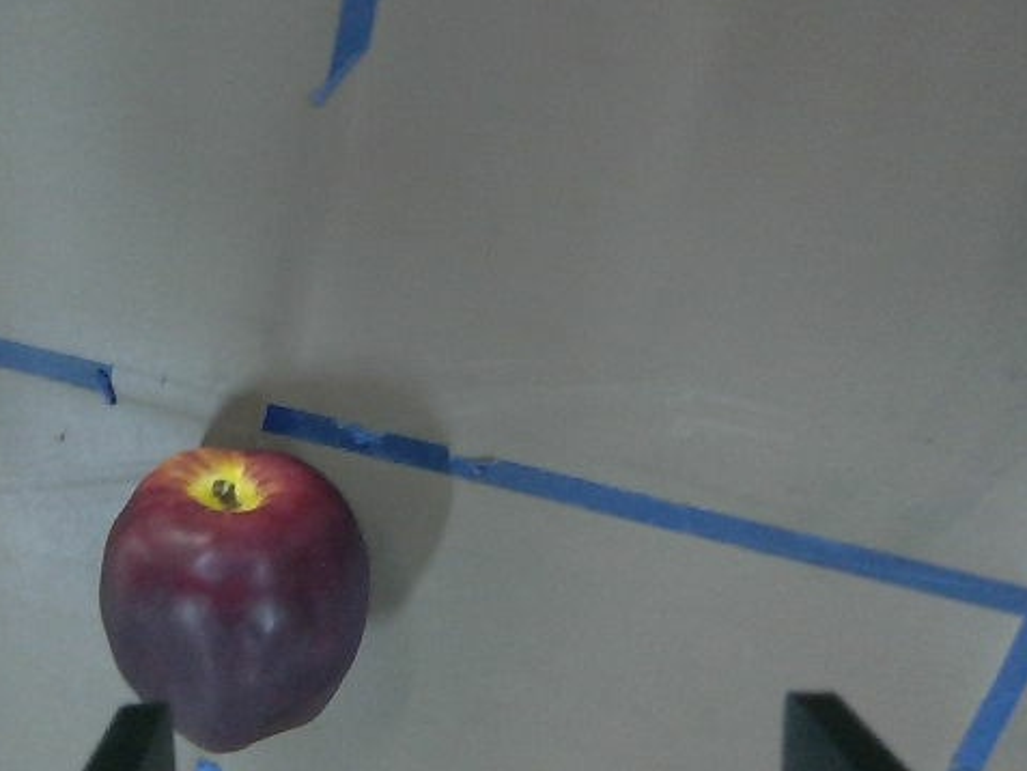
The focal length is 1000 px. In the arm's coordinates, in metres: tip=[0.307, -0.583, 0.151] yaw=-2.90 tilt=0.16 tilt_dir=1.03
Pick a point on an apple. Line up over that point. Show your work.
Apple: pixel (233, 595)
Going straight down, the gripper lands at: (494, 433)
Gap right in the image ≈ -0.069 m
Gap up in the image ≈ -0.027 m
Image right, in the arm's axes = (cos(yaw), sin(yaw)) = (cos(-2.90), sin(-2.90)) = (-0.971, -0.239)
Image up, in the arm's axes = (-sin(yaw), cos(yaw)) = (0.239, -0.971)
Move = gap right * image right + gap up * image up = -0.069 * (-0.971, -0.239) + (-0.027) * (0.239, -0.971) = (0.061, 0.043) m
New position = tip + move = (0.307, -0.583) + (0.061, 0.043) = (0.368, -0.540) m
Distance to move = sqrt(0.061^2 + 0.043^2) = 0.075 m
Lined up before moving (within 0.02 m)? 0.075 >= 0.02, so no
